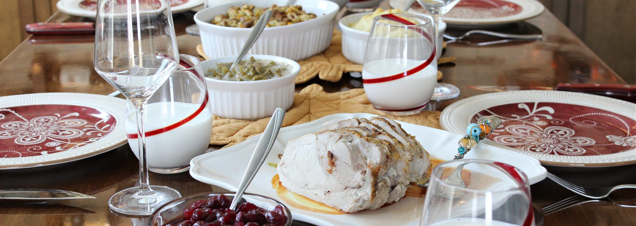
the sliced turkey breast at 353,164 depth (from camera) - 78.1 centimeters
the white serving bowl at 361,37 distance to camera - 122.2 centimeters
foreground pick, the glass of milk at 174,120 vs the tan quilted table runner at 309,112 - the glass of milk
